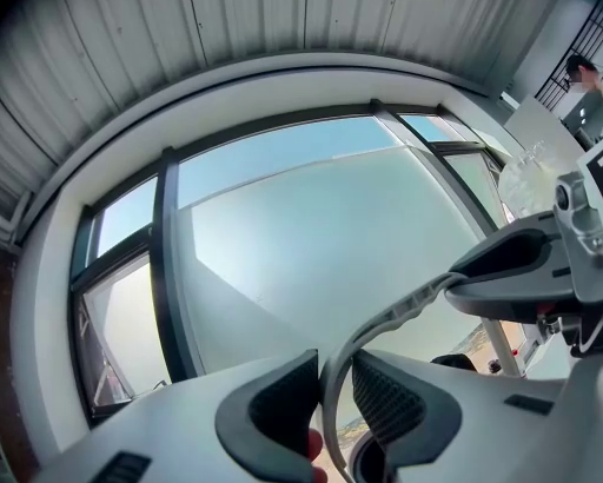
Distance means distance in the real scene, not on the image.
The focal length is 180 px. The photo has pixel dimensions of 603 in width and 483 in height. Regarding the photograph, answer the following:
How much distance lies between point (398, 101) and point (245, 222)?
176.1cm

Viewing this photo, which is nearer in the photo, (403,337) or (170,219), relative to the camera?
(403,337)

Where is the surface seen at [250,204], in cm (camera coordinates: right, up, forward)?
(-27.1, 19.7, 94.5)

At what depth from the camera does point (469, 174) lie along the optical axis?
1.02 m

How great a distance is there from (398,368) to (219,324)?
2.597ft

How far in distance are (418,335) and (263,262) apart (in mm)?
760

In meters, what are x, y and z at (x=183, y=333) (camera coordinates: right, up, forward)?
(-0.495, -0.357, 0.618)

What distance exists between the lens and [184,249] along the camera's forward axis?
86.4 cm

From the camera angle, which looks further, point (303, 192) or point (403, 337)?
point (303, 192)

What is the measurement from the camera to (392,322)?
0.10 metres

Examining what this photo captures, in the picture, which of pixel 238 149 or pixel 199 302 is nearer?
pixel 199 302

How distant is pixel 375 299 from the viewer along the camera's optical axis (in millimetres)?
680

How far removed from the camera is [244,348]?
2.096ft

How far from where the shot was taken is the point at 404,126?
1.07 m

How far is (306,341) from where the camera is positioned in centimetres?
63.2

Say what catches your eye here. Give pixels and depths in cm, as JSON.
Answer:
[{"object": "pale handle", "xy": [358, 338], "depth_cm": 9.5}]

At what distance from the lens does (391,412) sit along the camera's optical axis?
0.06m

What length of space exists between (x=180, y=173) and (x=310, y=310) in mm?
1256
